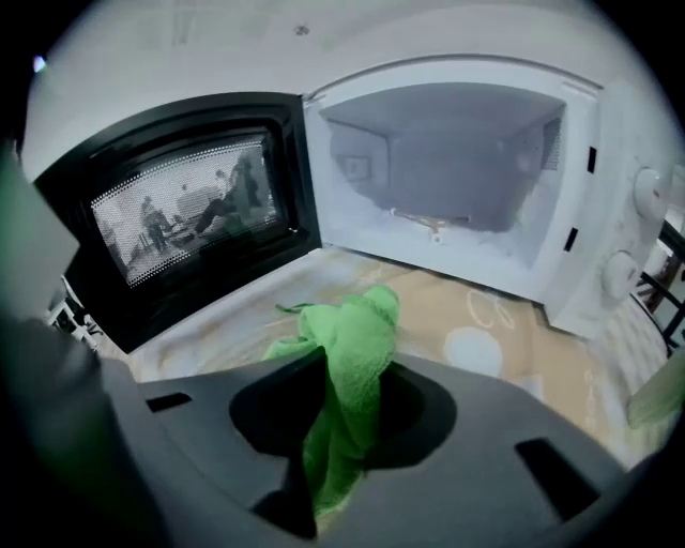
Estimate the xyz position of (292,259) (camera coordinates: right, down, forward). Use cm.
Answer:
(-8.0, -1.5, 24.4)

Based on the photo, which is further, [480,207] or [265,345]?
[480,207]

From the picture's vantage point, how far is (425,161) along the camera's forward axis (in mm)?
291

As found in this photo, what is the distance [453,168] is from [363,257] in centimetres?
26.6

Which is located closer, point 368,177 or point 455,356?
point 455,356

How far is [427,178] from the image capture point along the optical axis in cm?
30.5

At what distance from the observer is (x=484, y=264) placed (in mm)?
150

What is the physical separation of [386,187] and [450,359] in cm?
38.7

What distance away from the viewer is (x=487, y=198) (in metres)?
0.233

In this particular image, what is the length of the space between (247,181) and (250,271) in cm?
11.8

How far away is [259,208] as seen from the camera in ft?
0.638

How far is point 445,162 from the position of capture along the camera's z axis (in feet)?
0.864

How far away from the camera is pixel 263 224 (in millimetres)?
205

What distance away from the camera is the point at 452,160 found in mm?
252

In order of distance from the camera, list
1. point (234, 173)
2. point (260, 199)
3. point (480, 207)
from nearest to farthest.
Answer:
point (234, 173) → point (260, 199) → point (480, 207)

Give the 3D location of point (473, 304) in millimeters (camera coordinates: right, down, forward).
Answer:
(150, 41, 154)

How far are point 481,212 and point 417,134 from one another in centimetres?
21.2
